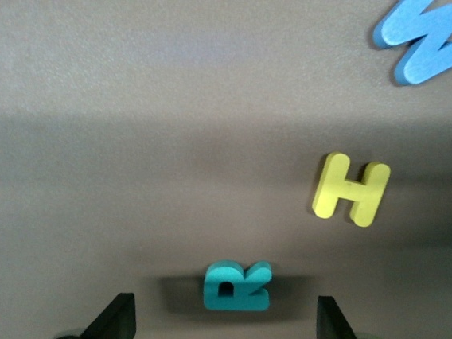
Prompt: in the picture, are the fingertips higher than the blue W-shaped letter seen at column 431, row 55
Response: no

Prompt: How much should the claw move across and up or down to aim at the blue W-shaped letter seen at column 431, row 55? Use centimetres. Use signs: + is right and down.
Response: 8.9, -12.4

